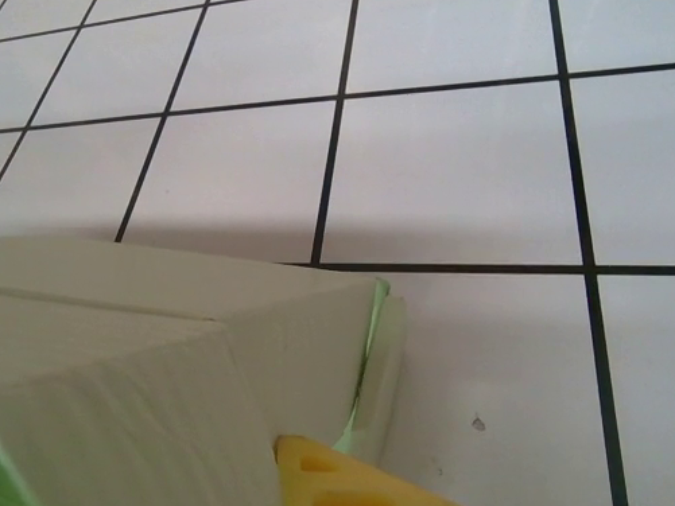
In the end effector's frame, what displacement reaches the paper box located at (107,390)? Answer in a sentence.
Answer:
The arm brings its fingertips to the paper box located at (107,390) by translating the gripper 17 millimeters to the left, 40 millimeters up and 27 millimeters back.
